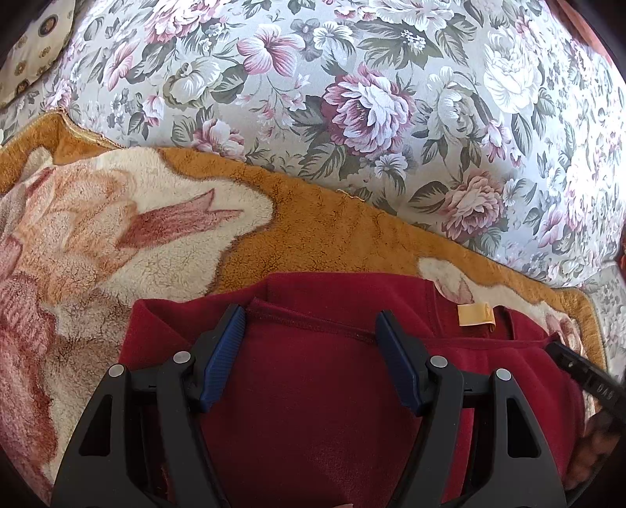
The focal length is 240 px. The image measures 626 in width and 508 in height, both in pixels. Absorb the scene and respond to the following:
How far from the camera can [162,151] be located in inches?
7.09

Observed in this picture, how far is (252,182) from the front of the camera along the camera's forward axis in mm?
199

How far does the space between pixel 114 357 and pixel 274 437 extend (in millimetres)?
84

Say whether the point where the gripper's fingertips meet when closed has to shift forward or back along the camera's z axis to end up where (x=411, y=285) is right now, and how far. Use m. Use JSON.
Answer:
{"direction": "forward", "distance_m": 0.024}

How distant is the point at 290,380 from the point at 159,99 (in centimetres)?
28.2

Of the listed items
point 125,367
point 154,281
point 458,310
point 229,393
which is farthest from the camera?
point 458,310

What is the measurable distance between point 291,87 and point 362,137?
8.0 centimetres

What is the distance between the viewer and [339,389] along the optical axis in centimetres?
10.0

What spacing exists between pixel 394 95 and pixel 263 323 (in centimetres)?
21.2

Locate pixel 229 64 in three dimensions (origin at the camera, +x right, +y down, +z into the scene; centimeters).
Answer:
(-7.7, -18.1, 16.5)

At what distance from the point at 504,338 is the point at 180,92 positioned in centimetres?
38.4

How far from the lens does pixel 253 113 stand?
190 mm

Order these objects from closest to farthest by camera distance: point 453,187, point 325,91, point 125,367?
point 125,367, point 325,91, point 453,187

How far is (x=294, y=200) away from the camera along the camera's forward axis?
0.200 m

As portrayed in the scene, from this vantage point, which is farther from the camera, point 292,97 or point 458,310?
point 292,97

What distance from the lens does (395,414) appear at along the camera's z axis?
93 mm

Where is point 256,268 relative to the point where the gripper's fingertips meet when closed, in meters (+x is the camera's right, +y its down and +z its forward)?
(-0.033, -0.027, 0.014)

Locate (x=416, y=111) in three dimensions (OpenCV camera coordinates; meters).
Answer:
(0.097, -0.132, 0.176)

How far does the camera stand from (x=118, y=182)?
0.151m

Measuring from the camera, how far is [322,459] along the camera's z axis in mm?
75

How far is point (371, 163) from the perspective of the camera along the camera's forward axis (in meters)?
0.208

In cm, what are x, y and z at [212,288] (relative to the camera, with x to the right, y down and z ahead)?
(-5.4, 1.8, 12.5)

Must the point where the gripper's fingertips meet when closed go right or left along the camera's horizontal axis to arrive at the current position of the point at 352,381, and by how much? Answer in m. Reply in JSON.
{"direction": "right", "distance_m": 0.020}

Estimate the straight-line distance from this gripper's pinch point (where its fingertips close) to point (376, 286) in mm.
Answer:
46

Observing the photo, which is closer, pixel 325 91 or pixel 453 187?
pixel 325 91

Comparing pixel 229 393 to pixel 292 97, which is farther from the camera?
pixel 292 97

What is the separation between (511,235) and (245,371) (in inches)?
12.64
